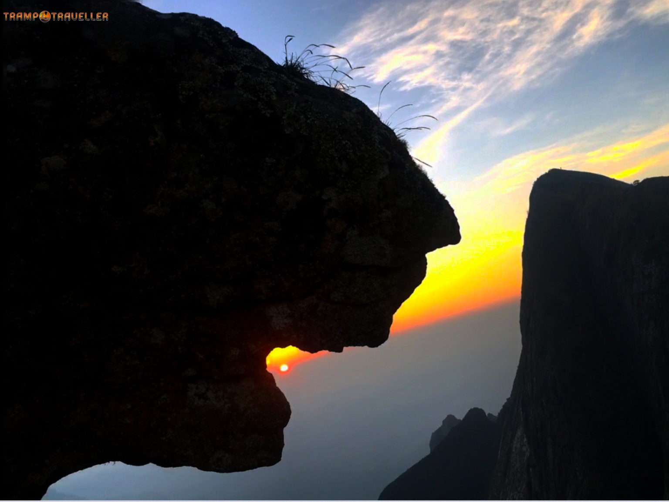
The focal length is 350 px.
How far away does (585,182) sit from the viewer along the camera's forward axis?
4275 centimetres

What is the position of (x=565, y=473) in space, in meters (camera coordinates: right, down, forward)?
(19.07, 18.36, 29.14)

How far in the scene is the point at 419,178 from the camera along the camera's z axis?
32.0ft

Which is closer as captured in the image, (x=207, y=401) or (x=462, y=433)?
(x=207, y=401)

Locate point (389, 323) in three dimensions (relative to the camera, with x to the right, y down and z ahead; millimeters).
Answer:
(1563, 2069, 10031)

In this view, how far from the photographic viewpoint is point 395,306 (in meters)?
10.0

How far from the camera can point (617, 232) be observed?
104 feet

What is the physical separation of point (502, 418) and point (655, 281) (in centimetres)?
4202

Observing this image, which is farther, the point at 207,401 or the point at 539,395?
the point at 539,395

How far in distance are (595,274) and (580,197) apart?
11.0 m

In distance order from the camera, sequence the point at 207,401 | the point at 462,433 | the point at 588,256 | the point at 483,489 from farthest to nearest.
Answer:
the point at 462,433 → the point at 483,489 → the point at 588,256 → the point at 207,401

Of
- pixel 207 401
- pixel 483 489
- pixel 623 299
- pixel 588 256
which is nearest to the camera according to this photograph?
pixel 207 401

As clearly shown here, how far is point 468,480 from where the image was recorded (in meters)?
52.1

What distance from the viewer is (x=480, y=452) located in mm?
56219

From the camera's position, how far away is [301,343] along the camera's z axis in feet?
30.9

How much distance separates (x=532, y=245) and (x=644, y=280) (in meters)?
18.2

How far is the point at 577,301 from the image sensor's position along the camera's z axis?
35938mm

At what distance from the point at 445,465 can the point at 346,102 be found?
2441 inches

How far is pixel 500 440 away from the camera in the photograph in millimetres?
50656

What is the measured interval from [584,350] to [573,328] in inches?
90.4

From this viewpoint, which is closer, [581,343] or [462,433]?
[581,343]

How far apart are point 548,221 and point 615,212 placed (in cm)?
1132

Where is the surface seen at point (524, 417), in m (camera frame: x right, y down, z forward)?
(20.43, 17.90, 38.00)
